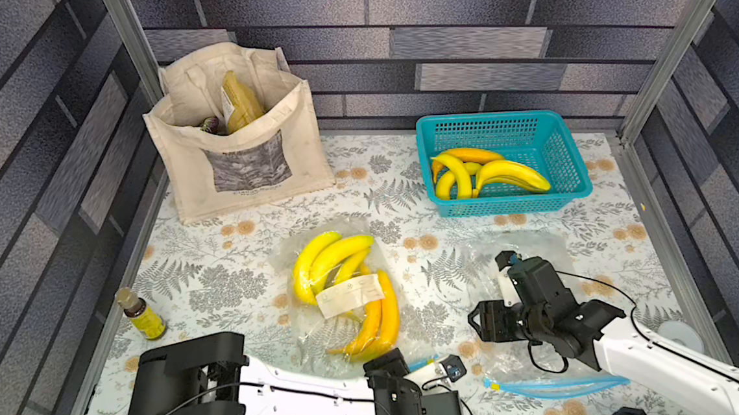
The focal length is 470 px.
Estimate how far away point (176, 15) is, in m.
1.01
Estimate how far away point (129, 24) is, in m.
0.99
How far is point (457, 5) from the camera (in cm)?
100.6
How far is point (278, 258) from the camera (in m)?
0.92
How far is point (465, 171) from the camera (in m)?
1.10
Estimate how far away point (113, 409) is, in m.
0.82
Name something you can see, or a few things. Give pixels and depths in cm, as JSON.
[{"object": "white round cap", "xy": [679, 331], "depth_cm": 84.4}, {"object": "small yellow glass bottle", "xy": [148, 320], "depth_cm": 84.0}, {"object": "beige canvas tote bag", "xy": [283, 154], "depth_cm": 98.7}, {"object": "yellow item in tote", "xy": [247, 106], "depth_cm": 95.7}]
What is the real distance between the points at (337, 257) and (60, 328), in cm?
49.4
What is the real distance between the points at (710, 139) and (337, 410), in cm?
91.9
